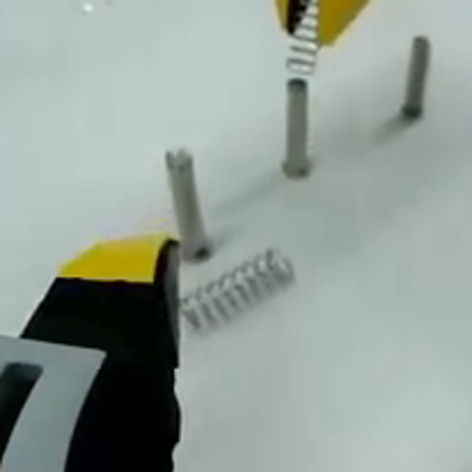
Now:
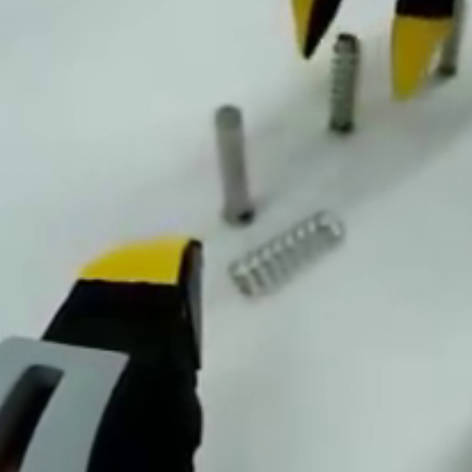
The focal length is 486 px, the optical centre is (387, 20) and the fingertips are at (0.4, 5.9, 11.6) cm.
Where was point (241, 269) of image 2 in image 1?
[193, 304]
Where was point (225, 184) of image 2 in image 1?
[180, 222]
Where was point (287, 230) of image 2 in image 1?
[238, 268]
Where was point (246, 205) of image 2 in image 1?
[201, 242]
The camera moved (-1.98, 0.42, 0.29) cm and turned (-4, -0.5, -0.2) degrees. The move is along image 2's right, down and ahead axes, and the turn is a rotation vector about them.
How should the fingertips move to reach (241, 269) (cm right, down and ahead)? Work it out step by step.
In image 1: (193, 304)
Lens distortion: too large to triangulate
Estimated depth ≈ 16.6 cm
Right of the camera ≈ -5.7 cm
Down from the camera ≈ 9.7 cm
From the fingertips = (right, down, depth) − fingertips = (-5.7, 9.7, 16.6) − (0.4, 5.9, 11.6) = (-6.1, 3.8, 5.0) cm
Is that point where the fingertips would close? no
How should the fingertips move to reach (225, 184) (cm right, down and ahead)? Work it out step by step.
In image 1: (180, 222)
Lens distortion: too large to triangulate
Estimated depth ≈ 19.0 cm
Right of the camera ≈ -6.9 cm
Down from the camera ≈ 7.0 cm
From the fingertips = (right, down, depth) − fingertips = (-6.9, 7.0, 19.0) − (0.4, 5.9, 11.6) = (-7.3, 1.1, 7.4) cm
Is that point where the fingertips would close? no
